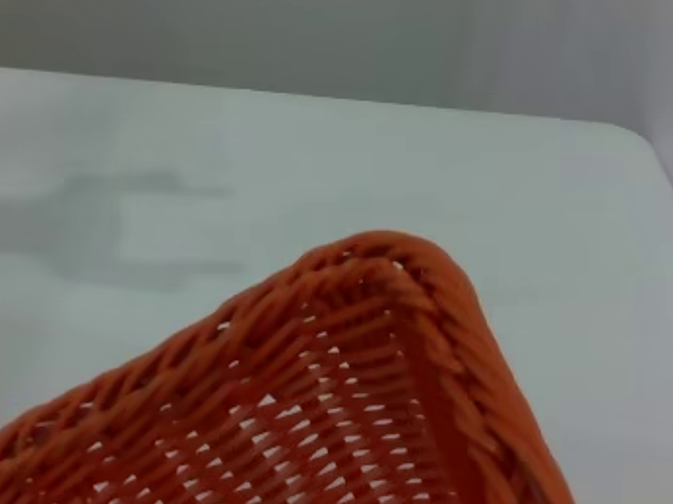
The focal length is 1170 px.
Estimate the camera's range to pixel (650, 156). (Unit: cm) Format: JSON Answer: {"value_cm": 72.9}
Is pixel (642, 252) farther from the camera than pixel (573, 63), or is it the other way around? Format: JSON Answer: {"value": "pixel (573, 63)"}
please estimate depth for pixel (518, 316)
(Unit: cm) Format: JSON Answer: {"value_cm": 57.6}
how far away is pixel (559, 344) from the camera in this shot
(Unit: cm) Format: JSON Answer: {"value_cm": 56.1}
